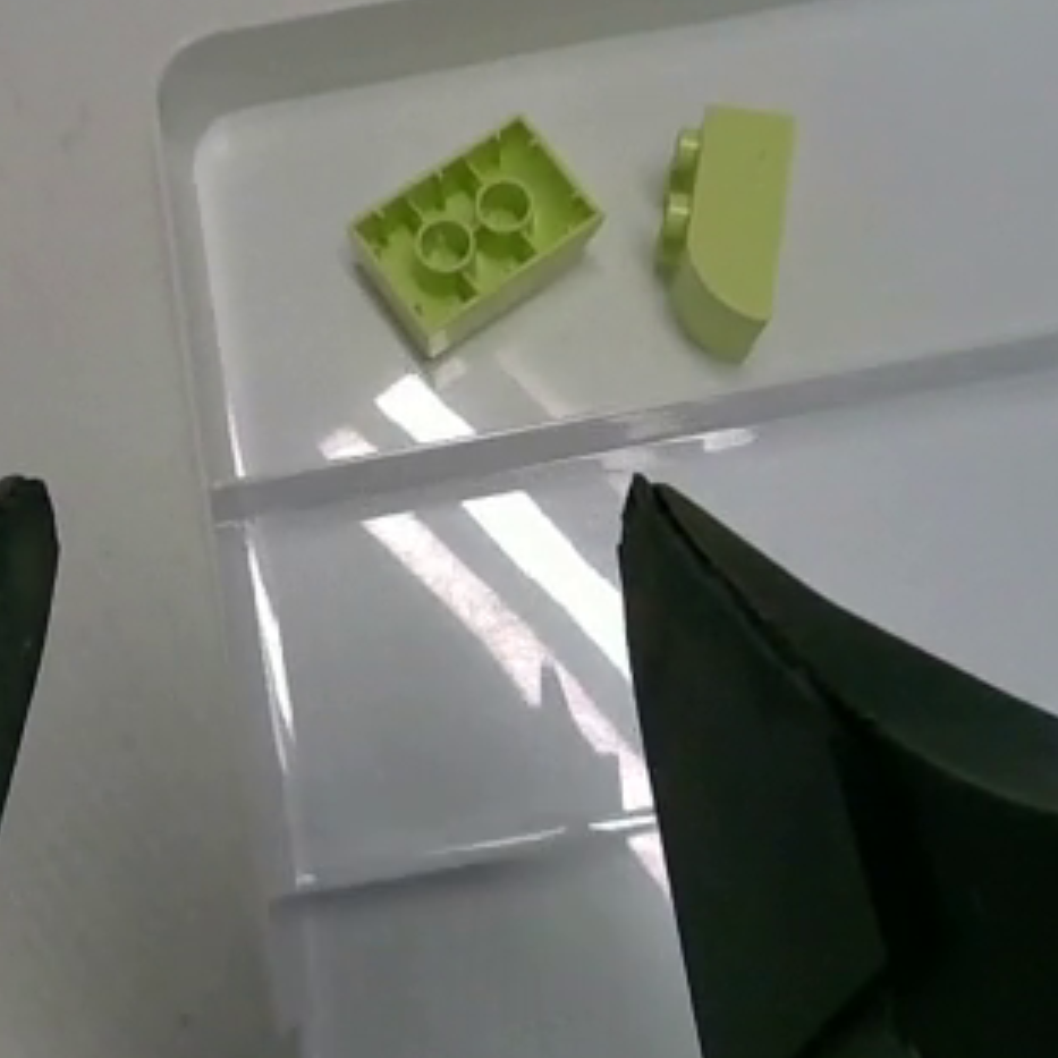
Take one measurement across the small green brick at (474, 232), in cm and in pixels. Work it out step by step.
Real size: about 3.5 cm
Opposite edges: (435, 171), (520, 302)
Size in the image = sqrt((520 - 435)^2 + (302 - 171)^2) = 156 px
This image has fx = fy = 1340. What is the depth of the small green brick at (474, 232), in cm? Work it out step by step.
Depth = focal length * real size / size in the image = 1340 * 3.5 / 156 = 30.1 cm
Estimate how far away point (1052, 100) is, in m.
0.32
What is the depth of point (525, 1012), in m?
0.27
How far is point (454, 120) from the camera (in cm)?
32.6
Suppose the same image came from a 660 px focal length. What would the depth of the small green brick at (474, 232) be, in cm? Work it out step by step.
Depth = focal length * real size / size in the image = 660 * 3.5 / 156 = 14.8 cm
